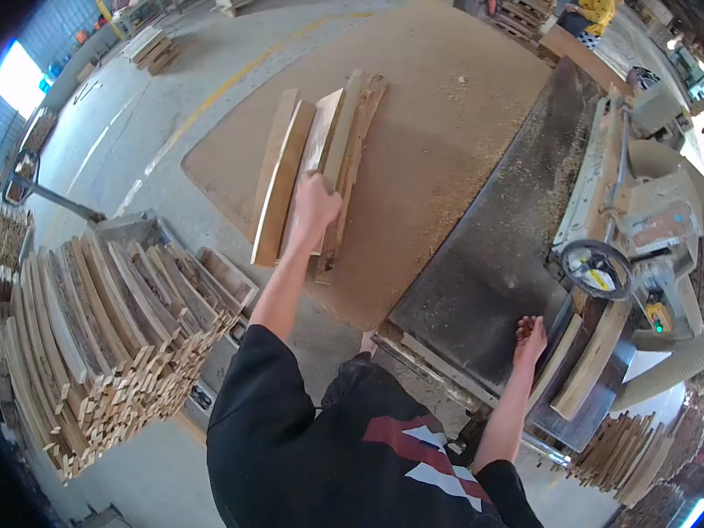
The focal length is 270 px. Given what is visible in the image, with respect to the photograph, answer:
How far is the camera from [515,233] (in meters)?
0.630

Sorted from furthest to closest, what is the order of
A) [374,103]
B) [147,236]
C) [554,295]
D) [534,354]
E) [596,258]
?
[147,236] → [374,103] → [554,295] → [534,354] → [596,258]

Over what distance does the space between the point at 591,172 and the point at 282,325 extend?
0.913 metres

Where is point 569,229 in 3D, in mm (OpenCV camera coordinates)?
(564, -87, 536)

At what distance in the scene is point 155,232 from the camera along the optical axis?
1464mm

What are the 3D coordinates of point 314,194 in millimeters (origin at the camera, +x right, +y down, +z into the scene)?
(-72, -129, 493)

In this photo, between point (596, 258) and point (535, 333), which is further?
point (535, 333)

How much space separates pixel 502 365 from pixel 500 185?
1.610 ft

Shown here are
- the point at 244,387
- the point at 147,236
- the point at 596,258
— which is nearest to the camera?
the point at 244,387

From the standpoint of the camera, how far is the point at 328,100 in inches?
25.88

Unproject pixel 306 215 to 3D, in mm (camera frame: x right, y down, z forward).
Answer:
(-83, -87, 480)

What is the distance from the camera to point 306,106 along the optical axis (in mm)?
670

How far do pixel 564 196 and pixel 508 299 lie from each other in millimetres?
408

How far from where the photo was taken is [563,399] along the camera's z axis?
523 millimetres

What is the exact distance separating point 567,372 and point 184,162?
1.347 metres

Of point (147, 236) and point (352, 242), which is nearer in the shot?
point (352, 242)

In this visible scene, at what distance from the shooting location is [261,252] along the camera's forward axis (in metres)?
0.557

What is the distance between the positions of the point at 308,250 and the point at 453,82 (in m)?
0.786

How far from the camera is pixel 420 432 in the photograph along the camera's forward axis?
0.327 meters

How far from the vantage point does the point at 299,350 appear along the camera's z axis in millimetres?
1439

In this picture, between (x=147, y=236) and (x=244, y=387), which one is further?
(x=147, y=236)

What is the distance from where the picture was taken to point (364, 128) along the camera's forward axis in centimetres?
68.1

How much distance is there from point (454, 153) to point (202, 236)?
1537 mm
